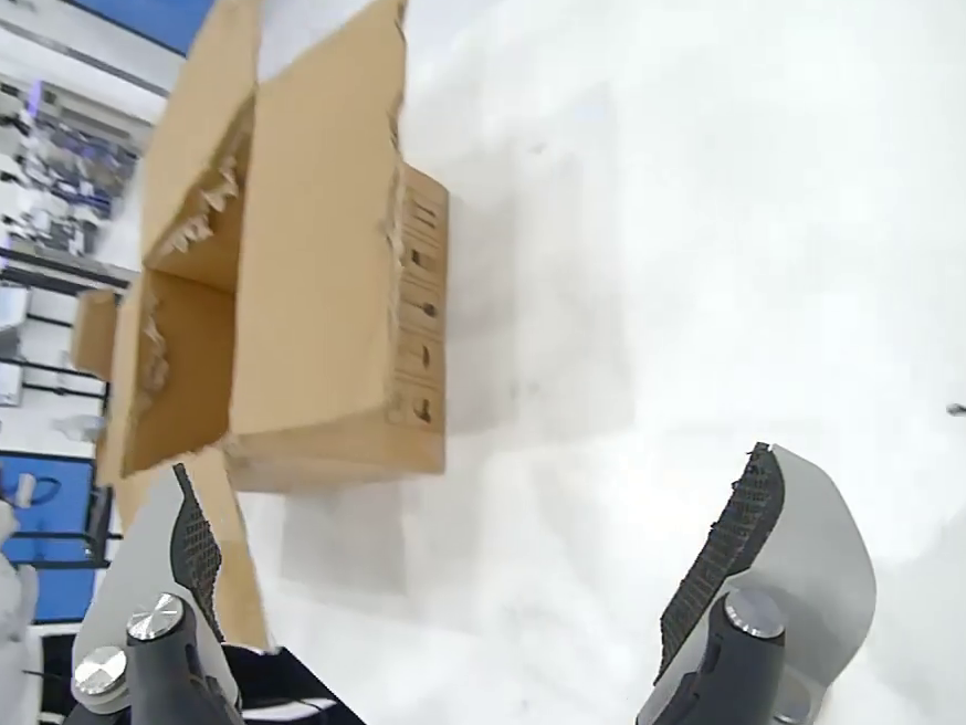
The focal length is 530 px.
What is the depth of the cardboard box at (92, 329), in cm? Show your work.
Actual size ≈ 21.3 cm
Opposite edges: (89, 372), (96, 290)
Size in pixels = √((96 − 89)² + (372 − 290)²) = 82 px
Distance from the camera = focal length × actual size / size in pixels = 530 × 21.3 / 82 = 137.7 cm
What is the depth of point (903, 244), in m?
0.20
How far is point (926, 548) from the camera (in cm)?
18.6
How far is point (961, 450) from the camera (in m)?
0.18
